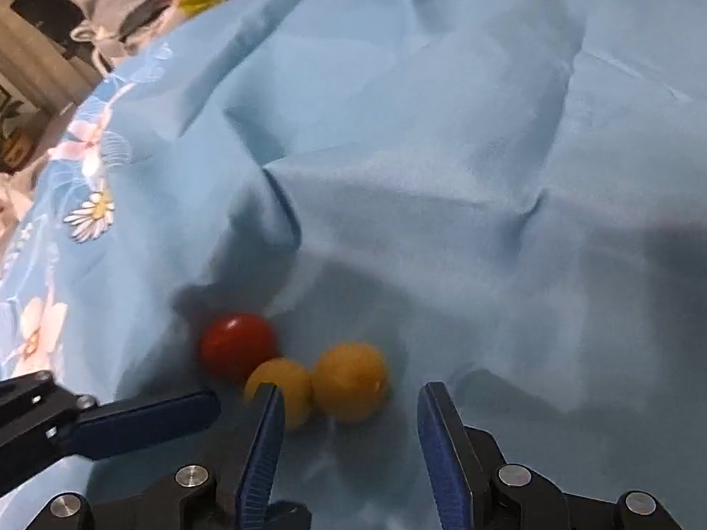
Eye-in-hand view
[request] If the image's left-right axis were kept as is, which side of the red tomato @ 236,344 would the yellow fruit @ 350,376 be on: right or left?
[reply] Right.
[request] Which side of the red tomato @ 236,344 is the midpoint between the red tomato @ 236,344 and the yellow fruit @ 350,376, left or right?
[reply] Right.
